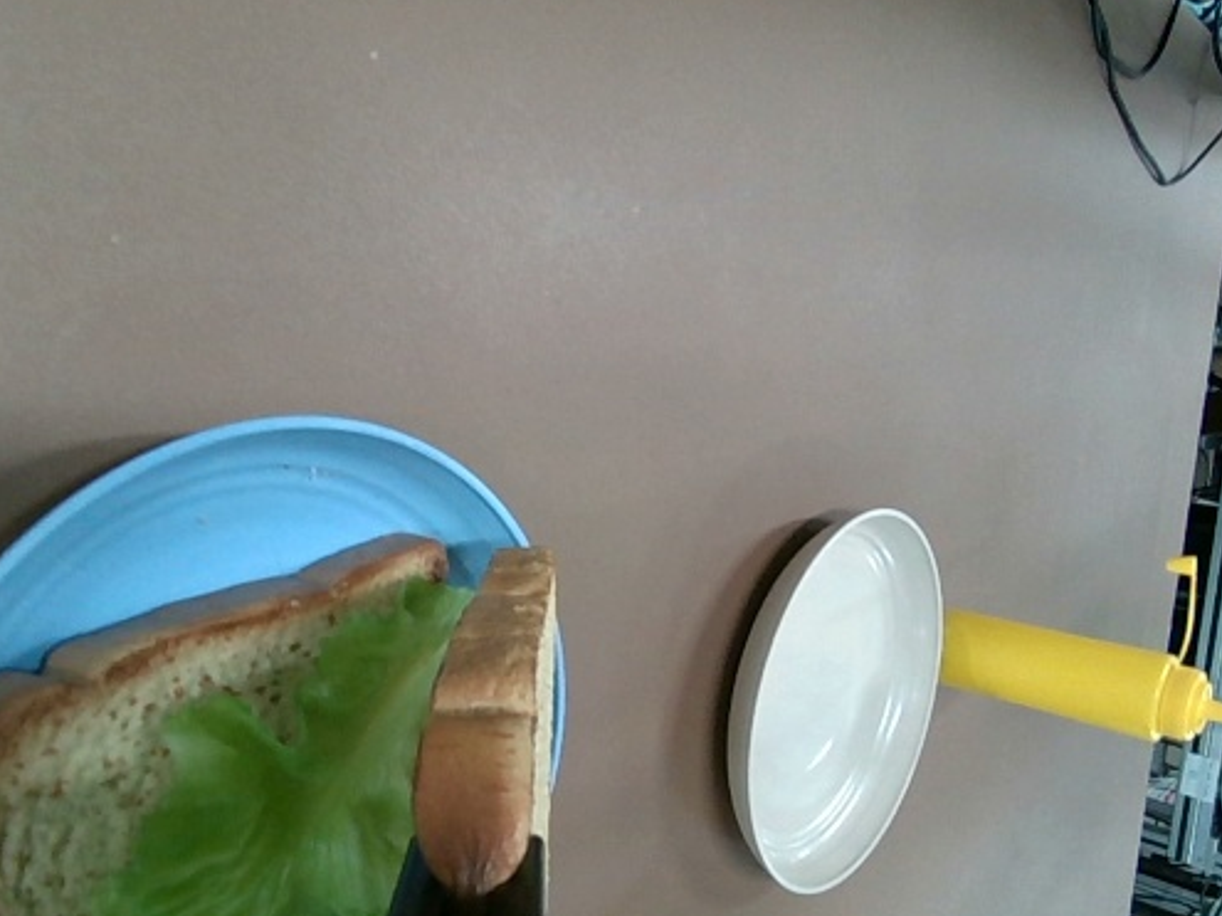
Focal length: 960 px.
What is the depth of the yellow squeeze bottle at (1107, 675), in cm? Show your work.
True size ≈ 4.7 cm
Edge pixels: (1097, 724), (1114, 642)
Apparent size = √((1114 − 1097)² + (724 − 642)²) = 84 px
Depth = focal length × true size / apparent size = 960 × 4.7 / 84 = 53.7 cm
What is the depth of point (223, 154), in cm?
24.3
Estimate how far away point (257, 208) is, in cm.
25.2
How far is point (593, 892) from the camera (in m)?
0.395
